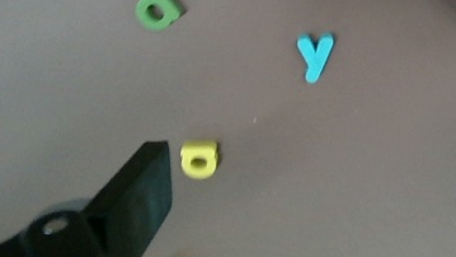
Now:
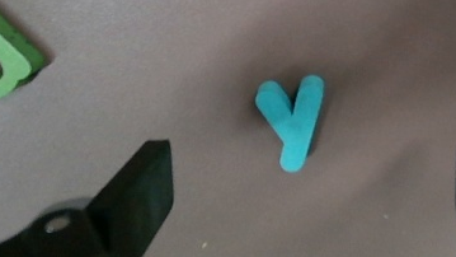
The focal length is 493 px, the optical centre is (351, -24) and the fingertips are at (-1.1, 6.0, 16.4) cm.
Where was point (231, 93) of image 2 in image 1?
[283, 37]
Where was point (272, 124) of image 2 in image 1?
[304, 56]
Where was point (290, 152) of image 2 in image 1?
[311, 72]
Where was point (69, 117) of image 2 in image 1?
[192, 43]
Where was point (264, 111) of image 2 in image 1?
[301, 49]
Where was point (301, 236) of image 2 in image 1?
[311, 118]
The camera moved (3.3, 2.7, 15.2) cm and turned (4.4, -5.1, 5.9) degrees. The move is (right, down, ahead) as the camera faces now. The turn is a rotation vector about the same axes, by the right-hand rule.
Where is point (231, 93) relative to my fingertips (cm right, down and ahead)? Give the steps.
In image 1: (283, 37)
Lens distortion: small
Corrected for the turn = (283, 37) rotated by (-4.4, 5.1, -5.9) degrees = (335, 80)
Parallax in x = 335 − 231 = 104 px
Pixels from centre = 335 − 351 = -16 px
Depth = (focal length × move right − pixels from centre × move ahead) ÷ parallax = (493 × 3.3 − (-16) × 15.2) ÷ 104 = (1626.9 − (-243.2)) ÷ 104 = 1870.1 ÷ 104 = 18.0 cm
Right of the camera = (x − centre x) × depth ÷ focal length = (231 − 351) × 18.0 ÷ 493 = -4.4 cm
Down from the camera = (y − centre y) × depth ÷ focal length = (93 − (-24)) × 18.0 ÷ 493 = 4.3 cm
From the fingertips = (right, down, depth) − fingertips = (-4.4, 4.3, 18.0) − (-1.1, 6.0, 16.4) = (-3.3, -1.7, 1.6) cm
Between the fingers? no
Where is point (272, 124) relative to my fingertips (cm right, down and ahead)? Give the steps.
In image 1: (304, 56)
Lens distortion: small
Corrected for the turn = (304, 56) rotated by (-4.4, 5.1, -5.9) degrees = (358, 97)
Parallax in x = 358 − 272 = 86 px
Pixels from centre = 358 − 351 = 7 px
Depth = (focal length × move right − pixels from centre × move ahead) ÷ parallax = (493 × 3.3 − 7 × 15.2) ÷ 86 = (1626.9 − 106.4) ÷ 86 = 1520.5 ÷ 86 = 17.7 cm
Right of the camera = (x − centre x) × depth ÷ focal length = (272 − 351) × 17.7 ÷ 493 = -2.8 cm
Down from the camera = (y − centre y) × depth ÷ focal length = (124 − (-24)) × 17.7 ÷ 493 = 5.3 cm
From the fingertips = (right, down, depth) − fingertips = (-2.8, 5.3, 17.7) − (-1.1, 6.0, 16.4) = (-1.7, -0.7, 1.3) cm
Between the fingers? maybe
